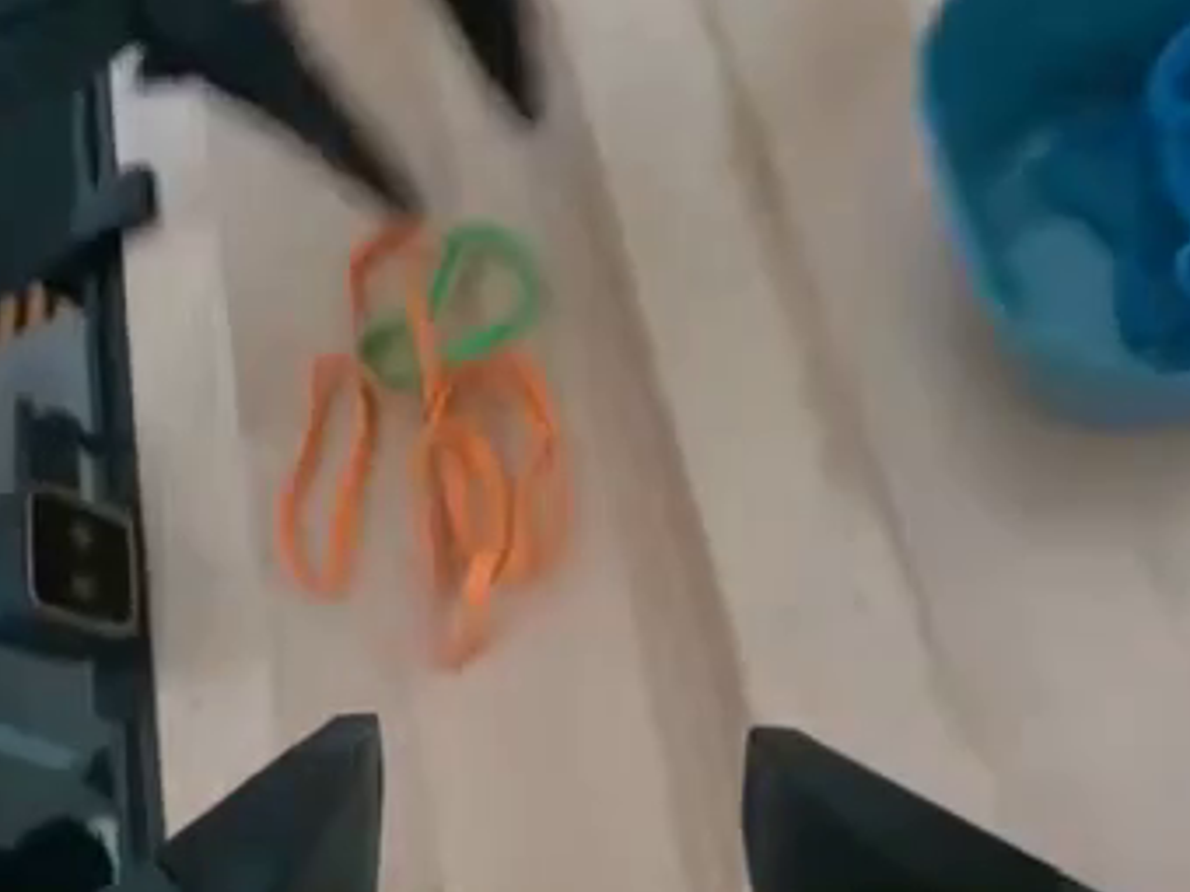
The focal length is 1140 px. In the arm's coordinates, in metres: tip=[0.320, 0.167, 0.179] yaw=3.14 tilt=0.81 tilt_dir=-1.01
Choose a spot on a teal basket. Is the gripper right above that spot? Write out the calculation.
Teal basket: at (1048, 36)
Where the gripper would land: (891, 855)
Offset right in the image ≈ 0.060 m
Offset up in the image ≈ 0.182 m
Image right, in the arm's axes = (cos(yaw), sin(yaw)) = (cos(3.14), sin(3.14)) = (-1.000, 0.002)
Image up, in the arm's axes = (-sin(yaw), cos(yaw)) = (-0.002, -1.000)
Move = offset right × image right + offset up × image up = 0.060 × (-1.000, 0.002) + 0.182 × (-0.002, -1.000) = (-0.060, -0.182) m
Goal = tip + move = (0.320, 0.167) + (-0.060, -0.182) = (0.260, -0.015) m
Distance to move = √((-0.060)² + (-0.182)²) = 0.192 m
Lined up (within 0.02 m)? 0.192 ≥ 0.02, so no
